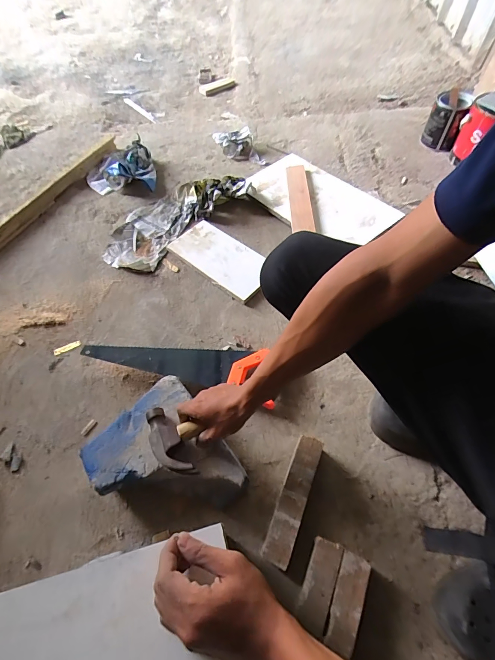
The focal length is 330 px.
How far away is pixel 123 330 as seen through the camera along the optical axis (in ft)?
2.490

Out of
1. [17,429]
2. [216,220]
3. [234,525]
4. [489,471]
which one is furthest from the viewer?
[216,220]

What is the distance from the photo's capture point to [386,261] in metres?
0.308

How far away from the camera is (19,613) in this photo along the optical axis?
12.83 inches

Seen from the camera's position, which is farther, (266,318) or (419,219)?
(266,318)

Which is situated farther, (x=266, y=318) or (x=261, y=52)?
(x=261, y=52)

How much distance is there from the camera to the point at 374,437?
2.029 ft

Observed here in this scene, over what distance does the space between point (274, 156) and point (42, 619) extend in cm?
118.4

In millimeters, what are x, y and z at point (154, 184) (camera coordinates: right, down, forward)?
(-278, -435, 1000)

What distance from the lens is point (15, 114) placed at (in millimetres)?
1308

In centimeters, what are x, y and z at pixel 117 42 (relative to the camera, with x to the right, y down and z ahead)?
(-63.7, -141.0, 164.0)

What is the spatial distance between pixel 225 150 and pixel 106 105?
651 millimetres

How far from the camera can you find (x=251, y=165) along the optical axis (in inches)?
42.21

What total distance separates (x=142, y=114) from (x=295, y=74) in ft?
2.482

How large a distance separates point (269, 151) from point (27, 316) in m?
0.876

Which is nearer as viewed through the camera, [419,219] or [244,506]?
[419,219]

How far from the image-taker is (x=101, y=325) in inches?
30.10

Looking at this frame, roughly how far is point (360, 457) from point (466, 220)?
0.467 meters

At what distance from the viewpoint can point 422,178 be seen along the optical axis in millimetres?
1009

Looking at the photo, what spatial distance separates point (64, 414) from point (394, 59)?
1.992 meters

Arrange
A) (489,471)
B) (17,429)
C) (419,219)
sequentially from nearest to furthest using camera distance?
1. (419,219)
2. (489,471)
3. (17,429)

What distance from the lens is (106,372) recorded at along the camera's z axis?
2.310 feet

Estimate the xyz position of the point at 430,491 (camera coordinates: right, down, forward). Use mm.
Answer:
(310, 273, 566)
